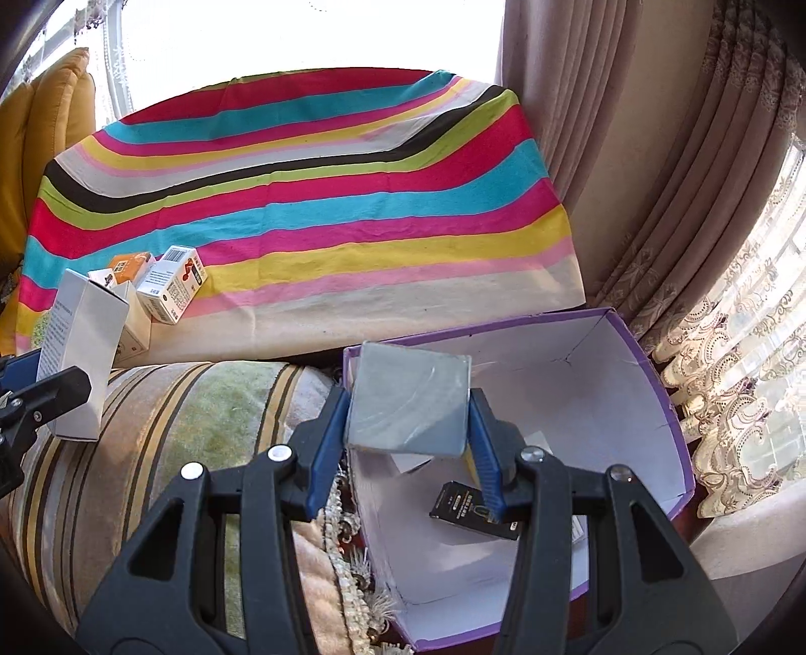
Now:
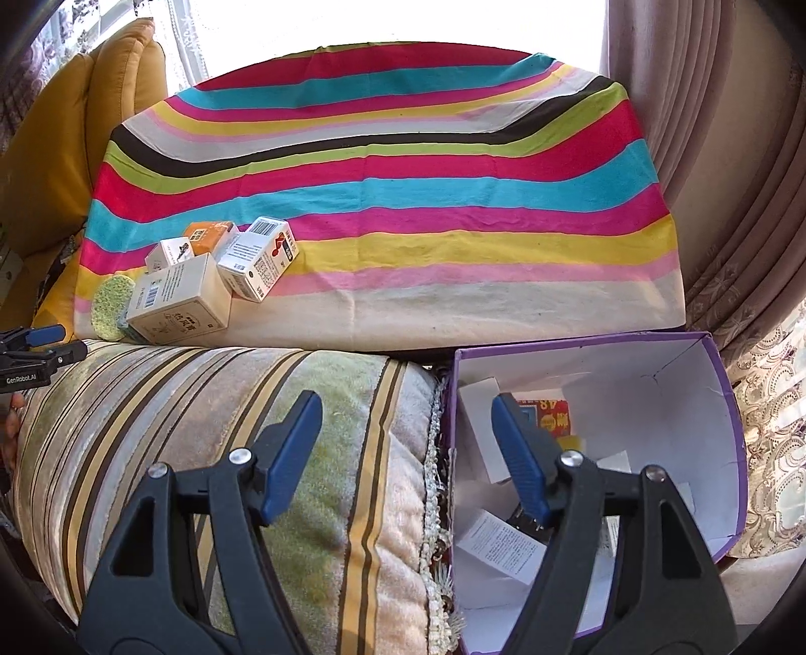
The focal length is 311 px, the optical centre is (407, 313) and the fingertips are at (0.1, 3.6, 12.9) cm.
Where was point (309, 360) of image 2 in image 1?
[213, 368]
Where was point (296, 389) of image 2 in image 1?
[201, 392]
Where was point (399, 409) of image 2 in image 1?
[294, 404]
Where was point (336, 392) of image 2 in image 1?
[236, 392]
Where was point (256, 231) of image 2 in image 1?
[169, 259]
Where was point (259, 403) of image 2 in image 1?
[171, 405]
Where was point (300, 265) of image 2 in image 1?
[209, 288]
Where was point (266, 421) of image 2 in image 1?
[176, 419]
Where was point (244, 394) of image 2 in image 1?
[159, 398]
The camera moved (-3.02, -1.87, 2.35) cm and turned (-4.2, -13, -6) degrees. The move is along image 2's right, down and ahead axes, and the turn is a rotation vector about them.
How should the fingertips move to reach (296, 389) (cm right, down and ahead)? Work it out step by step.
Match in image 1: (201, 392)
Lens distortion: too large to triangulate
Depth by eye ≈ 16.1 cm
Right of the camera ≈ -6.2 cm
Down from the camera ≈ 4.2 cm
From the fingertips = (right, down, depth) - fingertips = (-6.2, 4.2, 16.1) - (0.1, 3.6, 12.9) = (-6.3, 0.6, 3.2) cm
Between the fingers? no
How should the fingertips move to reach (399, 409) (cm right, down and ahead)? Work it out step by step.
Match in image 1: (294, 404)
Lens distortion: small
Corrected for the turn = (294, 404) rotated by (4.2, 13, 6) degrees = (363, 368)
Parallax in y = 368 - 409 = -41 px
Pixels from centre = 368 - 313 = 55 px
Depth = (focal length × move down - pixels from centre × move ahead) / parallax = (311 × (-1.87) - 55 × 2.35) / (-41) = (-581.57 - 129.25) / (-41) = -710.82 / (-41) = 17.3 cm
Right of the camera ≈ -0.5 cm
Down from the camera ≈ 5.5 cm
From the fingertips = (right, down, depth) - fingertips = (-0.5, 5.5, 17.3) - (0.1, 3.6, 12.9) = (-0.6, 1.9, 4.4) cm
Between the fingers? no
